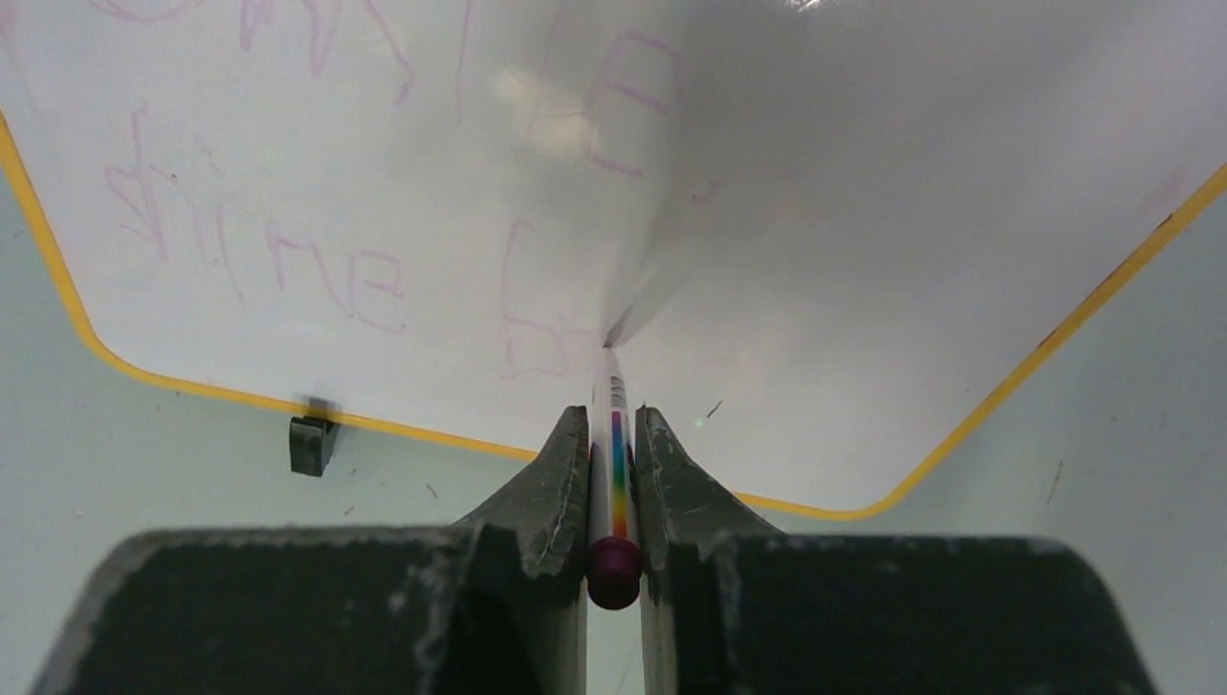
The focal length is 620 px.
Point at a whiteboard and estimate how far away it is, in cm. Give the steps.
Pixel: (350, 181)
Endpoints: (48, 257), (1143, 257)
Size in pixels = 1143 - 48 = 1095 px
True size ≈ 36.0 cm
Distance = focal length * true size / size in pixels = 620 * 36.0 / 1095 = 20.4 cm
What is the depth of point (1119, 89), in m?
0.161
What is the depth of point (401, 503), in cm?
28.6
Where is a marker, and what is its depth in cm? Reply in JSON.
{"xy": [615, 558], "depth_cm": 8.8}
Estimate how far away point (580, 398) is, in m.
0.249
